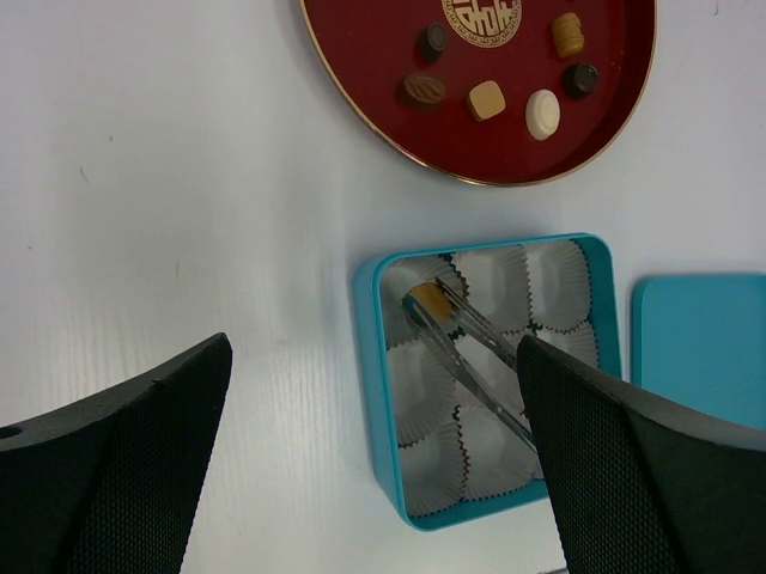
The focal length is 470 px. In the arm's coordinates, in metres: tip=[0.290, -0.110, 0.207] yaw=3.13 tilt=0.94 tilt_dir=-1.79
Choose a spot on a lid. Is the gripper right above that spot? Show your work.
Lid: at (698, 325)
Going straight down, the gripper lands at: (301, 323)
Offset right in the image ≈ 0.368 m
Offset up in the image ≈ -0.006 m
Image right, in the arm's axes = (cos(yaw), sin(yaw)) = (cos(3.13), sin(3.13)) = (-1.000, 0.012)
Image up, in the arm's axes = (-sin(yaw), cos(yaw)) = (-0.012, -1.000)
Move = offset right · image right + offset up · image up = 0.368 · (-1.000, 0.012) + (-0.006) · (-0.012, -1.000) = (-0.368, 0.010) m
Goal = tip + move = (0.290, -0.110) + (-0.368, 0.010) = (-0.078, -0.100) m
Distance to move = √((-0.368)² + 0.010²) = 0.368 m
Lined up (within 0.02 m)? 0.368 ≥ 0.02, so no
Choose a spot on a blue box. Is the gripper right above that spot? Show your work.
Blue box: at (374, 355)
Going straight down, the gripper lands at: (301, 323)
Offset right in the image ≈ 0.043 m
Offset up in the image ≈ -0.021 m
Image right, in the arm's axes = (cos(yaw), sin(yaw)) = (cos(3.13), sin(3.13)) = (-1.000, 0.012)
Image up, in the arm's axes = (-sin(yaw), cos(yaw)) = (-0.012, -1.000)
Move = offset right · image right + offset up · image up = 0.043 · (-1.000, 0.012) + (-0.021) · (-0.012, -1.000) = (-0.043, 0.022) m
Goal = tip + move = (0.290, -0.110) + (-0.043, 0.022) = (0.247, -0.088) m
Distance to move = √((-0.043)² + 0.022²) = 0.048 m
Lined up (within 0.02 m)? 0.048 ≥ 0.02, so no
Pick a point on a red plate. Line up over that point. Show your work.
Red plate: at (365, 38)
Going straight down, the gripper lands at: (301, 323)
Offset right in the image ≈ 0.042 m
Offset up in the image ≈ 0.204 m
Image right, in the arm's axes = (cos(yaw), sin(yaw)) = (cos(3.13), sin(3.13)) = (-1.000, 0.012)
Image up, in the arm's axes = (-sin(yaw), cos(yaw)) = (-0.012, -1.000)
Move = offset right · image right + offset up · image up = 0.042 · (-1.000, 0.012) + 0.204 · (-0.012, -1.000) = (-0.044, -0.203) m
Goal = tip + move = (0.290, -0.110) + (-0.044, -0.203) = (0.246, -0.313) m
Distance to move = √((-0.044)² + (-0.203)²) = 0.208 m
Lined up before moving (within 0.02 m)? 0.208 ≥ 0.02, so no
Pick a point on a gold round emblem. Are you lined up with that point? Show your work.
Gold round emblem: at (487, 26)
Going straight down, the gripper lands at: (301, 323)
Offset right in the image ≈ 0.141 m
Offset up in the image ≈ 0.233 m
Image right, in the arm's axes = (cos(yaw), sin(yaw)) = (cos(3.13), sin(3.13)) = (-1.000, 0.012)
Image up, in the arm's axes = (-sin(yaw), cos(yaw)) = (-0.012, -1.000)
Move = offset right · image right + offset up · image up = 0.141 · (-1.000, 0.012) + 0.233 · (-0.012, -1.000) = (-0.144, -0.231) m
Goal = tip + move = (0.290, -0.110) + (-0.144, -0.231) = (0.146, -0.341) m
Distance to move = √((-0.144)² + (-0.231)²) = 0.272 m
Lined up (within 0.02 m)? 0.272 ≥ 0.02, so no
